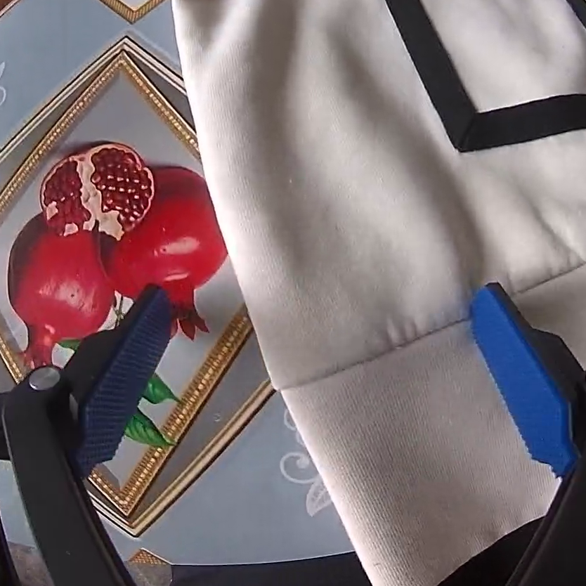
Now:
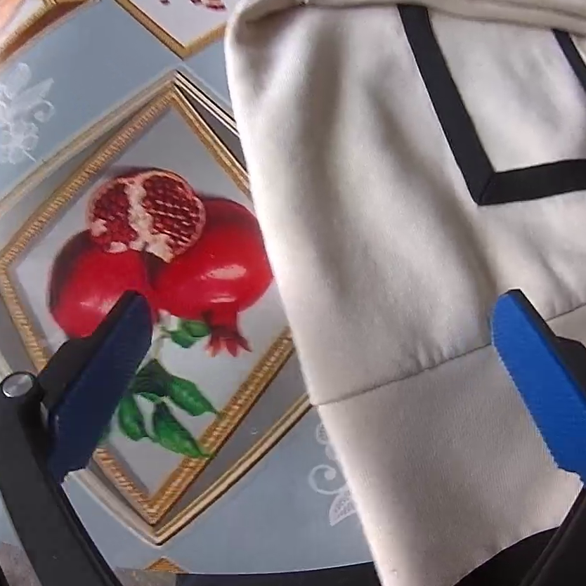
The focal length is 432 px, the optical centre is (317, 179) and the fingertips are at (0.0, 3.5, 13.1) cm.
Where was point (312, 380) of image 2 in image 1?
[271, 363]
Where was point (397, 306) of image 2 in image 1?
[362, 276]
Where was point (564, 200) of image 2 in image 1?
[560, 142]
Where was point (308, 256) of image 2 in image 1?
[259, 222]
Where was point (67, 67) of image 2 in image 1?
[20, 49]
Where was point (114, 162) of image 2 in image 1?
[64, 140]
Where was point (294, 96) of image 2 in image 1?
[244, 47]
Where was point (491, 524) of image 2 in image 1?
[488, 509]
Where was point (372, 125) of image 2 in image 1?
[334, 71]
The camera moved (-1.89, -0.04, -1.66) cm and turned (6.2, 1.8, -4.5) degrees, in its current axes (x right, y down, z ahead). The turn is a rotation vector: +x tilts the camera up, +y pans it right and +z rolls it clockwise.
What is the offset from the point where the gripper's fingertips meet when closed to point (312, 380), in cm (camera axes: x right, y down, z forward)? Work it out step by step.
In image 1: (271, 363)
Lens distortion: noticeable, but triangulation still works here
With the camera's turn undone = (271, 363) rotated by (-6.2, -1.8, 4.5) degrees = (237, 417)
Parallax in x = 237 − 312 = -75 px
Pixels from centre = 237 − 317 = -80 px
Depth = (focal length × move right − pixels from centre × move ahead) / parallax = (432 × (-1.89) − (-80) × (-1.66)) / (-75) = (-816.48 − 132.8) / (-75) = -949.28 / (-75) = 12.7 cm
Right of the camera ≈ -0.2 cm
Down from the camera ≈ 6.4 cm
From the fingertips = (right, down, depth) − fingertips = (-0.2, 6.4, 12.7) − (0.0, 3.5, 13.1) = (-0.2, 2.9, -0.4) cm
Between the fingers? no
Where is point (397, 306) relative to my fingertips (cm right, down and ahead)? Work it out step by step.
In image 1: (362, 276)
Lens distortion: small
With the camera's turn undone = (362, 276) rotated by (-6.2, -1.8, 4.5) degrees = (340, 329)
Parallax in x = 340 − 397 = -57 px
Pixels from centre = 340 − 317 = 23 px
Depth = (focal length × move right − pixels from centre × move ahead) / parallax = (432 × (-1.89) − 23 × (-1.66)) / (-57) = (-816.48 − (-38.18)) / (-57) = -778.3 / (-57) = 13.7 cm
Right of the camera ≈ 2.6 cm
Down from the camera ≈ 4.2 cm
From the fingertips = (right, down, depth) − fingertips = (2.6, 4.2, 13.7) − (0.0, 3.5, 13.1) = (2.6, 0.7, 0.6) cm
Between the fingers? maybe
